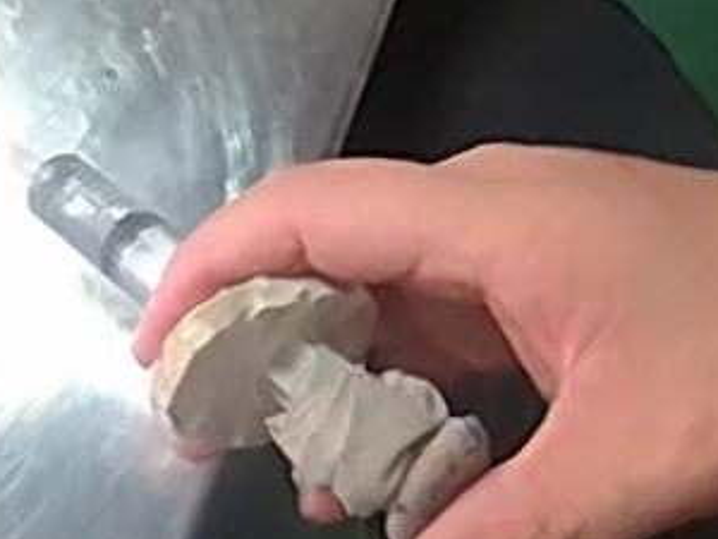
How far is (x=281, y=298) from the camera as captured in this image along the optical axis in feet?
0.879

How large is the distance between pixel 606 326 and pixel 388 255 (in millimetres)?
38

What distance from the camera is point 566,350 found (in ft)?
0.855

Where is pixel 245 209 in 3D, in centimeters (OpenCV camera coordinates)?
(-2.1, -1.1, 27.0)

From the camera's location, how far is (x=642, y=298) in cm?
25.9

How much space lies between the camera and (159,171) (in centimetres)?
35.8

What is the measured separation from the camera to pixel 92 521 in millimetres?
343

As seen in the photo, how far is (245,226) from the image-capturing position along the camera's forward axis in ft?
0.878

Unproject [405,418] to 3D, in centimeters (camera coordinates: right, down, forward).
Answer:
(0.7, 2.5, 25.9)

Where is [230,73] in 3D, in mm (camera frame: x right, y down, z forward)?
(-32, -49, 369)

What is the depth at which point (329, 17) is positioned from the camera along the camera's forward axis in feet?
1.231

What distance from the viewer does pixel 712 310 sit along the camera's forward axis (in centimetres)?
26.0

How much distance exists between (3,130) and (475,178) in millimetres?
141

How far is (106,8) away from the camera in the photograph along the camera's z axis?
367mm
